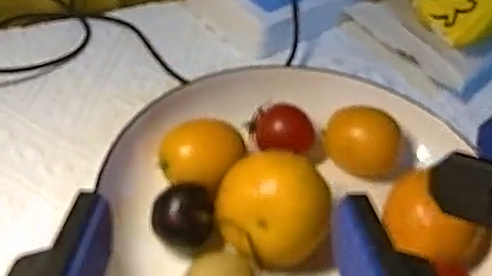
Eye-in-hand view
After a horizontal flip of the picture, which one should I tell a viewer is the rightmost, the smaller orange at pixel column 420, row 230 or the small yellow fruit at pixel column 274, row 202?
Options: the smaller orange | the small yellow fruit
the small yellow fruit
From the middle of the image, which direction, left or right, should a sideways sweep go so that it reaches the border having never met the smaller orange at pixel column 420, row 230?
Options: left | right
left
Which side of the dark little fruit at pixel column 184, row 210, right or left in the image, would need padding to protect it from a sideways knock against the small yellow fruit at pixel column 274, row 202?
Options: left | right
right
